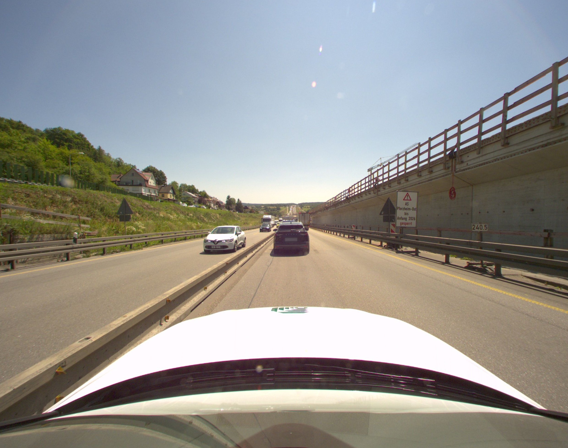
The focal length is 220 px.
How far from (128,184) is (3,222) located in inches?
3330

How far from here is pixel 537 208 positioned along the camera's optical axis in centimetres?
831

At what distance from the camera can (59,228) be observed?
38.2 feet

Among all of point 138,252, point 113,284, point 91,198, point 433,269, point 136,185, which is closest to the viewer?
point 113,284

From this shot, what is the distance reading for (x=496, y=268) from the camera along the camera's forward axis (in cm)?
628

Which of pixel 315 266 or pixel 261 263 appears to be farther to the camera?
pixel 261 263

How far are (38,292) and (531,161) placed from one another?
15412 millimetres

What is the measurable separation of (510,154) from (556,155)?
125cm

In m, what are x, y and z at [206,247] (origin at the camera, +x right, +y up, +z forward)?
(-5.21, -1.54, 15.10)

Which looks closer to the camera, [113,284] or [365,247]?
[113,284]

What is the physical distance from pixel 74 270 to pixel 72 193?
17032 mm

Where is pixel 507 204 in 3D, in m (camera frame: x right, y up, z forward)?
(9.67, 0.84, 9.50)

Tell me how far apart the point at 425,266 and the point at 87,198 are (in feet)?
85.6

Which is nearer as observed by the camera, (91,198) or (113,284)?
(113,284)

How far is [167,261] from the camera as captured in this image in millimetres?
9529

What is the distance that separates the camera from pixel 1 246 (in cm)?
773

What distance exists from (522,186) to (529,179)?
1.17ft

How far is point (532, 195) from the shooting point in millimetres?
8479

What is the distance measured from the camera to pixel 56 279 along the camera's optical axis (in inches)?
255

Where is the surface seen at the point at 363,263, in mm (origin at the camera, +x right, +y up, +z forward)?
(2941, -1442, 8176)

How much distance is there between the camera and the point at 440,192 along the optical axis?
13780 mm

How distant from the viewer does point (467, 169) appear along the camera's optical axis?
1032cm

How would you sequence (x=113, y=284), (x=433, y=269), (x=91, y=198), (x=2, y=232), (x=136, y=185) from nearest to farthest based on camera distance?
1. (x=113, y=284)
2. (x=433, y=269)
3. (x=2, y=232)
4. (x=91, y=198)
5. (x=136, y=185)
